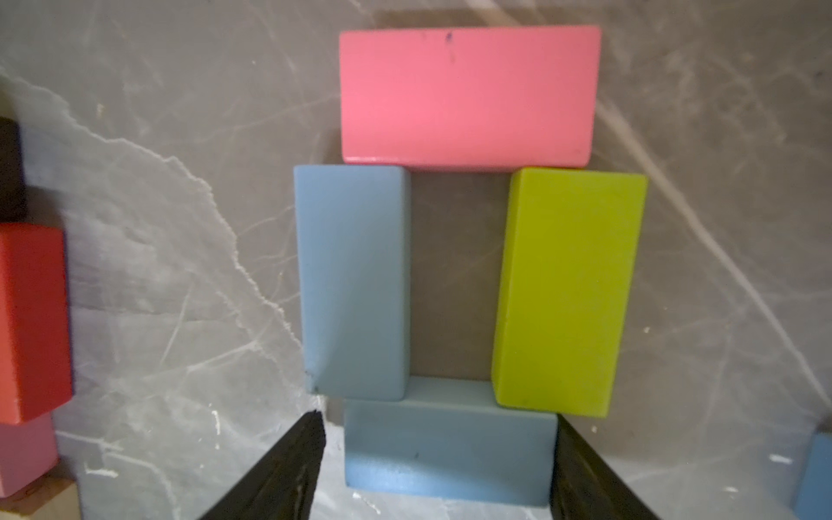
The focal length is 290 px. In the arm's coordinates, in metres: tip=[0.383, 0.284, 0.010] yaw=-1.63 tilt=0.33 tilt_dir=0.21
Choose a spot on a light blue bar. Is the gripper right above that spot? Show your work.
Light blue bar: pixel (450, 450)
Where the gripper would land: (426, 428)
Gap right in the image: about 0.007 m
Gap up in the image: about 0.000 m
Image right, in the arm's axes = (cos(yaw), sin(yaw)) = (cos(-1.63), sin(-1.63)) = (-0.059, -0.998)
Image up, in the arm's axes = (-sin(yaw), cos(yaw)) = (0.998, -0.059)
Move = gap right * image right + gap up * image up = 0.007 * (-0.059, -0.998) + 0.000 * (0.998, -0.059) = (0.000, -0.007) m
Goal = tip + move = (0.383, 0.284) + (0.000, -0.007) = (0.383, 0.277) m
Distance to move = sqrt(0.000^2 + (-0.007)^2) = 0.007 m
Lined up (within 0.02 m)? 0.007 < 0.02, so yes
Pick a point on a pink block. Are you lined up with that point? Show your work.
Pink block: pixel (468, 96)
Where the gripper would land: (426, 428)
Gap right in the image: about 0.010 m
Gap up in the image: about 0.090 m
Image right, in the arm's axes = (cos(yaw), sin(yaw)) = (cos(-1.63), sin(-1.63)) = (-0.059, -0.998)
Image up, in the arm's axes = (-sin(yaw), cos(yaw)) = (0.998, -0.059)
Move = gap right * image right + gap up * image up = 0.010 * (-0.059, -0.998) + 0.090 * (0.998, -0.059) = (0.089, -0.015) m
Goal = tip + move = (0.383, 0.284) + (0.089, -0.015) = (0.472, 0.269) m
Distance to move = sqrt(0.089^2 + (-0.015)^2) = 0.090 m
Lined up (within 0.02 m)? 0.090 >= 0.02, so no
